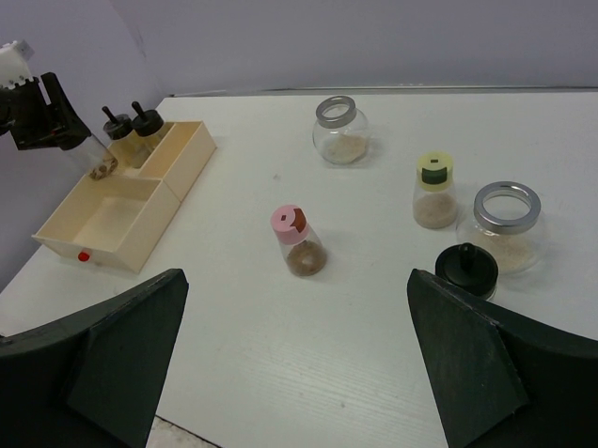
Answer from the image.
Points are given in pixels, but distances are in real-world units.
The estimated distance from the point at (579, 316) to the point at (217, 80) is 91.5 cm.
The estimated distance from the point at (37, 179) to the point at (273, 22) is 62.1 cm.
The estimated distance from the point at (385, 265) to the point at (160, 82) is 87.6 cm.
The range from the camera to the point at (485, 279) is 37.5 cm.
